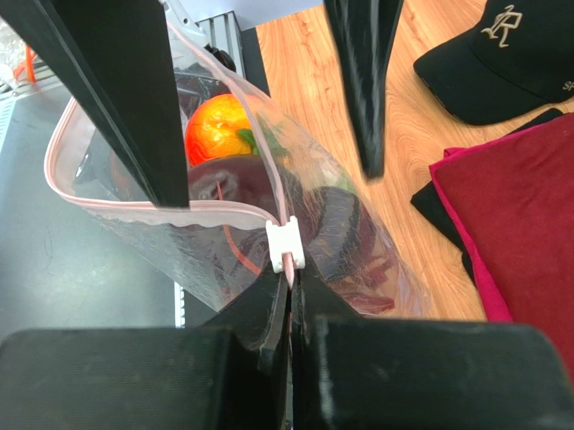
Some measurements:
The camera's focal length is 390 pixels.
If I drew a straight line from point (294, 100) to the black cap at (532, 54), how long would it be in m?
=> Close to 0.317 m.
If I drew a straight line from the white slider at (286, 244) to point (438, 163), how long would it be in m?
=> Close to 0.369 m.
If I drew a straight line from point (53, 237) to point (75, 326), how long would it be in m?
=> Close to 0.157 m.
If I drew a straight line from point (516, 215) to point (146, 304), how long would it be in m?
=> Close to 0.431 m.
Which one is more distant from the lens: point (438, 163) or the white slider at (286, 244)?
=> Point (438, 163) lies farther out.
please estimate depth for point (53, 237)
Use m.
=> Roughly 0.568 m from the viewpoint.
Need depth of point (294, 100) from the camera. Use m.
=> 0.596 m from the camera.
